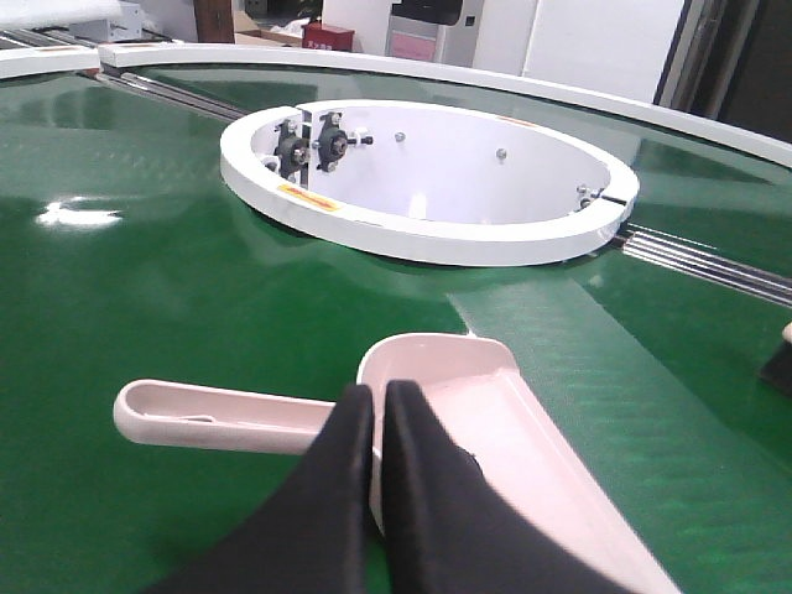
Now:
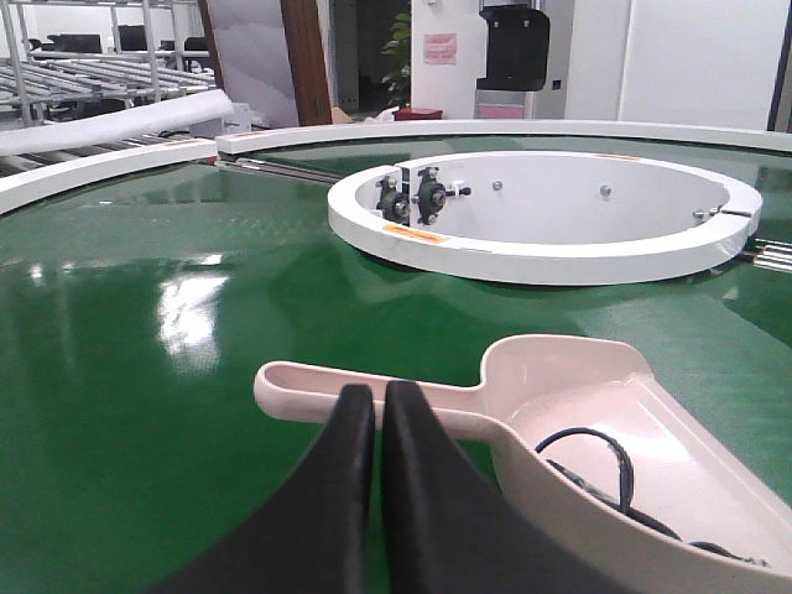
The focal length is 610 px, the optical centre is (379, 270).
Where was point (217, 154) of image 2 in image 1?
[99, 65]
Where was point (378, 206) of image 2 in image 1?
[275, 150]
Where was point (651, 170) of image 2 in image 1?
[545, 139]
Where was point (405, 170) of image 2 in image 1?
[307, 113]
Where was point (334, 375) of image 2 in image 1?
[204, 394]
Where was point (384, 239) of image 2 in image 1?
[277, 201]
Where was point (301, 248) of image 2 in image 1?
[188, 198]
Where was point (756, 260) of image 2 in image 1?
[625, 246]
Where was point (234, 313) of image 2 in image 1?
[107, 275]
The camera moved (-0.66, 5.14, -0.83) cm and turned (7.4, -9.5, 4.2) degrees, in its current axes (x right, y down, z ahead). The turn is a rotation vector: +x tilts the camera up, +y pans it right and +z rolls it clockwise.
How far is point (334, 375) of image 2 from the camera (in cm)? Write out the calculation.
In image 1: (204, 394)
Lens distortion: small
Corrected for the turn = (204, 394) rotated by (-7.4, 9.5, -4.2) degrees = (318, 482)
Disparity in y = 482 - 375 = 107 px
Pixels from centre = 482 - 270 = 212 px
Depth = (focal length * move down - pixels from centre * move ahead) / disparity = (610 * 5.14 - 212 * (-0.83)) / 107 = (3135.4 - (-175.96)) / 107 = 3311.36 / 107 = 30.9 cm
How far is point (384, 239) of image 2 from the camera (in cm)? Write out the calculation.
In image 1: (277, 201)
Lens distortion: small
Corrected for the turn = (277, 201) rotated by (-7.4, 9.5, -4.2) degrees = (378, 284)
Disparity in y = 284 - 239 = 45 px
Pixels from centre = 284 - 270 = 14 px
Depth = (focal length * move down - pixels from centre * move ahead) / disparity = (610 * 5.14 - 14 * (-0.83)) / 45 = (3135.4 - (-11.62)) / 45 = 3147.02 / 45 = 69.9 cm
